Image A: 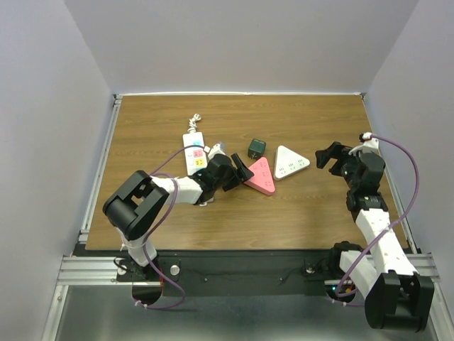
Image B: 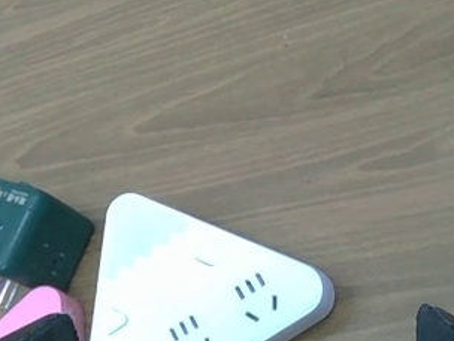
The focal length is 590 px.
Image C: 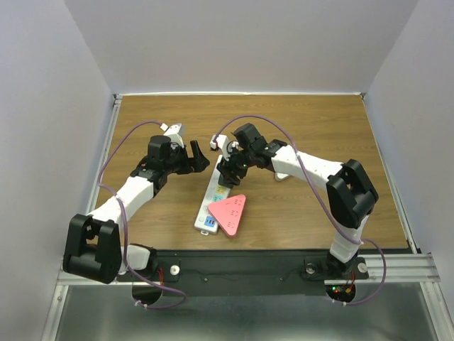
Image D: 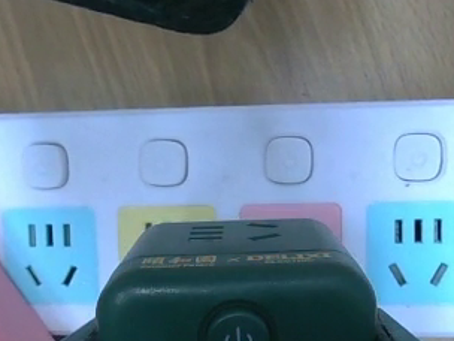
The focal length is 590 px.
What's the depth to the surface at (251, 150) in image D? 0.197 m.
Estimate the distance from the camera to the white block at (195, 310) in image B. 0.304 m.
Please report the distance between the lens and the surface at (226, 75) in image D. 0.229 m.
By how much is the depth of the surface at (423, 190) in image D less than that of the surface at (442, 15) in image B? 0.182 m.
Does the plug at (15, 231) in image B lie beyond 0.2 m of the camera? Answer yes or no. Yes.
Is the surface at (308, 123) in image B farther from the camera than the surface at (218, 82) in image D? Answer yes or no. Yes.
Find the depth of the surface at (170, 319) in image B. 0.307 m.
